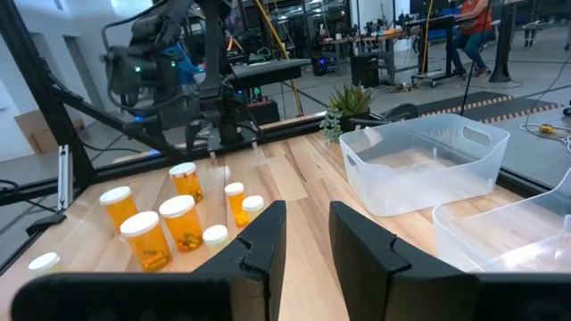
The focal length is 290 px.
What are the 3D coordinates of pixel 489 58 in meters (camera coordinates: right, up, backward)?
(3.044, 1.523, -4.216)

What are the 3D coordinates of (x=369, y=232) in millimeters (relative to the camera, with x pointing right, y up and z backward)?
(23, -19, -78)

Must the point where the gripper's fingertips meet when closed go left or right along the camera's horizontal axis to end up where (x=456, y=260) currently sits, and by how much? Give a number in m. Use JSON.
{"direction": "right", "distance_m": 0.142}

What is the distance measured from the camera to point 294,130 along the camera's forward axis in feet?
2.451

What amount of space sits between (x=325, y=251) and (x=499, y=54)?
15.097 feet

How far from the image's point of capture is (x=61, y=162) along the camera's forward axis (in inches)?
24.76

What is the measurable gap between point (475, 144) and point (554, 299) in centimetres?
46.6

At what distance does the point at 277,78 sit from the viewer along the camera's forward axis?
1.185 m

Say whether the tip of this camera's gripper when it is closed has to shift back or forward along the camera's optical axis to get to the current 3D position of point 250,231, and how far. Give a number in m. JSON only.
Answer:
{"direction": "back", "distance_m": 0.031}

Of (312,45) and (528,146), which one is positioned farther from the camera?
(312,45)

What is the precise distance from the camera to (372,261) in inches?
2.65

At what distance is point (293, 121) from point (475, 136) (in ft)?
1.519

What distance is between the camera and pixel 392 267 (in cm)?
6.0

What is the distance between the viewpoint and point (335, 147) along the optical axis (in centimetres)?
63.8

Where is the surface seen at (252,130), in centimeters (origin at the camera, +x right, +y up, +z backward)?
(-8.1, 7.9, -74.5)

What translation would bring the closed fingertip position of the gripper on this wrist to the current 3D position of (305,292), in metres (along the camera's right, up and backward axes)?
(0.011, -0.115, -0.180)

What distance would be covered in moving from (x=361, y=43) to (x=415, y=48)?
831mm

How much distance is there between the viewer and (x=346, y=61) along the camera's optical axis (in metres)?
4.863

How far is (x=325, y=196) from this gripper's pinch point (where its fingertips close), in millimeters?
353

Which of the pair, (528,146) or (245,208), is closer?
(245,208)

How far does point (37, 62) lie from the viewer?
57.8 cm

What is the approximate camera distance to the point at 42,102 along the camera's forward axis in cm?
60.2

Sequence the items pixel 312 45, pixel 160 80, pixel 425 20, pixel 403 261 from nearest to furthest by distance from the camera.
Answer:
pixel 403 261 → pixel 160 80 → pixel 425 20 → pixel 312 45

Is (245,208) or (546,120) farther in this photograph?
(546,120)

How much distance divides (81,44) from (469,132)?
5.571 metres

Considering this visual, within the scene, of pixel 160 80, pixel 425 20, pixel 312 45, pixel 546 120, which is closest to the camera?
pixel 160 80

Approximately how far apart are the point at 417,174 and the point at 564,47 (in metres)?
6.295
